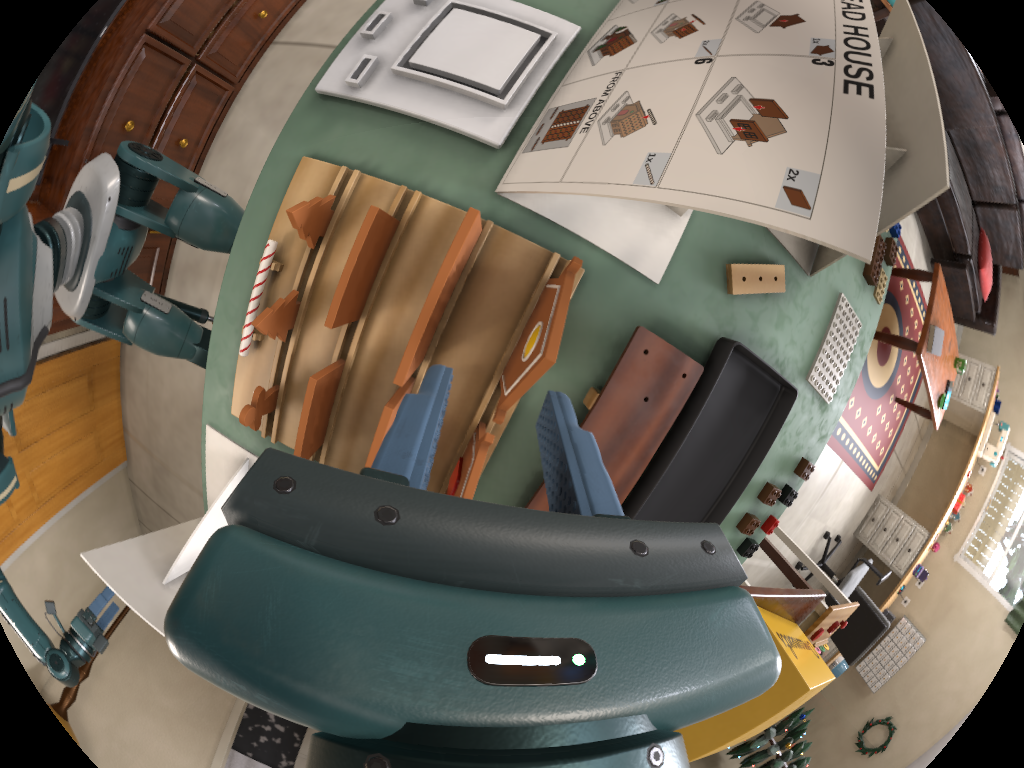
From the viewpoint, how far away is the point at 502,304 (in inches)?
12.55

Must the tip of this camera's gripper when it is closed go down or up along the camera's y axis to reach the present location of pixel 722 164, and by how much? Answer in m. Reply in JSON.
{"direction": "up", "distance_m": 0.118}

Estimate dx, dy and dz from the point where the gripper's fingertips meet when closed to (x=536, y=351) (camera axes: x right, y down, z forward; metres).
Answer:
(0.024, -0.029, 0.081)

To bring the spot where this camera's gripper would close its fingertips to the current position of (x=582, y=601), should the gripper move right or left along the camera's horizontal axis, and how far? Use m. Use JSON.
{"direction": "right", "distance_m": 0.019}

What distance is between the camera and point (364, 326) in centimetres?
31.1

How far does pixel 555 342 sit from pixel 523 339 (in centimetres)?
9.1

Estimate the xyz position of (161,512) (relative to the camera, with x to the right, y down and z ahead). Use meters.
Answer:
(-2.189, 0.803, 1.198)

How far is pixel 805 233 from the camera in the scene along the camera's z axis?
93mm

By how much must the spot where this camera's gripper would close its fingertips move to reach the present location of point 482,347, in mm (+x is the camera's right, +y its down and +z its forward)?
(-22, -42, 177)

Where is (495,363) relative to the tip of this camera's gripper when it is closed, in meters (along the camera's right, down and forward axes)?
(-0.009, -0.026, 0.183)

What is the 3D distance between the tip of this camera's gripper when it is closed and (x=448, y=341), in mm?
188

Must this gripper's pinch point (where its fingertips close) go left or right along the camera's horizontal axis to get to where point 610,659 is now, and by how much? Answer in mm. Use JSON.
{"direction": "right", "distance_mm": 22}

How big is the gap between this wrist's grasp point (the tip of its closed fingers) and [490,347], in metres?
0.18

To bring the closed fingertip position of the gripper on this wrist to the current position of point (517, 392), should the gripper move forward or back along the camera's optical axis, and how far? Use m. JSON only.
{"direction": "forward", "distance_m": 0.098}

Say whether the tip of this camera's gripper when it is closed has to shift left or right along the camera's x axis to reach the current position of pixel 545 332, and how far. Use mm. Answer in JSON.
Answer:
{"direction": "right", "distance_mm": 30}

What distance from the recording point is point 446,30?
0.21 m

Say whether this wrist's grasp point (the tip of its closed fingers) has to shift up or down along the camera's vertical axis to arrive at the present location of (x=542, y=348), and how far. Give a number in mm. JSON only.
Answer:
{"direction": "up", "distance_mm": 29}

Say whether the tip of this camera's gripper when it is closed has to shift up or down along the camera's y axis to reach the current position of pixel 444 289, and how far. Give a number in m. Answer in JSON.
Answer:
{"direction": "up", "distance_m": 0.075}

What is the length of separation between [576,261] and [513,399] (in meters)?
0.12

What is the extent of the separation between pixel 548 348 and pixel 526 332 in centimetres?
9.7
